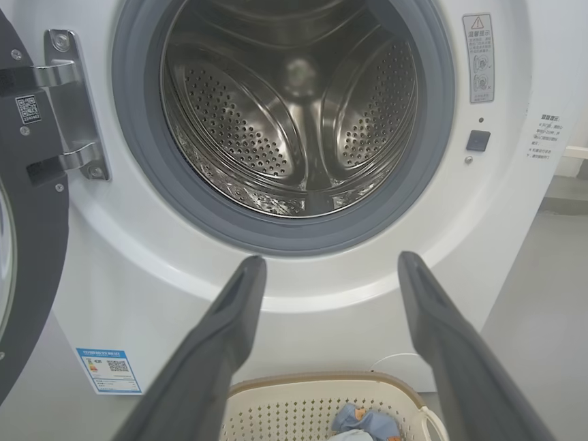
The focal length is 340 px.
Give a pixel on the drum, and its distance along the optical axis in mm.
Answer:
(294, 103), 615 mm

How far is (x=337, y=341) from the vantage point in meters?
0.478

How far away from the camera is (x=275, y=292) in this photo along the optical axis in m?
0.449

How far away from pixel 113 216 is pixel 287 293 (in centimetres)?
21.7

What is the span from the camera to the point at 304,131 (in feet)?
2.088

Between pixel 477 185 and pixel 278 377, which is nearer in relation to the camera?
pixel 477 185

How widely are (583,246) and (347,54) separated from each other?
966mm

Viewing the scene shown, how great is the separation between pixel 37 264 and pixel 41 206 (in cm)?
4.9

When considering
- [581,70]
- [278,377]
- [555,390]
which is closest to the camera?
[581,70]

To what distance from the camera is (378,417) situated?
0.451 m

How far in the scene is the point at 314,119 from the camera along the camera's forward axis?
0.625 m

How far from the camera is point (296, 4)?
49.4 cm

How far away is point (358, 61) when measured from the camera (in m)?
0.546

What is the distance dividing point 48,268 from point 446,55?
0.395 m

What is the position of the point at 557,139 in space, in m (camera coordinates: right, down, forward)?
(0.265, -0.081, 0.304)

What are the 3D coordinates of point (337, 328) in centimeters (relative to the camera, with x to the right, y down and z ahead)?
(5.9, 14.5, 46.3)

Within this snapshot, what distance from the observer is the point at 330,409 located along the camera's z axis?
483 millimetres

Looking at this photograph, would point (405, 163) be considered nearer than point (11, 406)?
Yes
